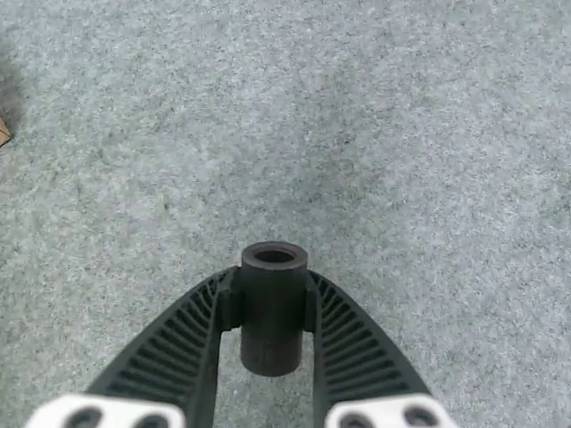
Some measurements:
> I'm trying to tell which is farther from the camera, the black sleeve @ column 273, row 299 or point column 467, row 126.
Point column 467, row 126
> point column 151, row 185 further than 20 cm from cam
Yep
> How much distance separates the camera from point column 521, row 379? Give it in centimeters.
25.8 cm
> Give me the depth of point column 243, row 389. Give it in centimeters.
26.1 cm
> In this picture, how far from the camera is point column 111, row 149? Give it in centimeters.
31.6 cm
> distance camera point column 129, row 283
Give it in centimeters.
28.4 cm
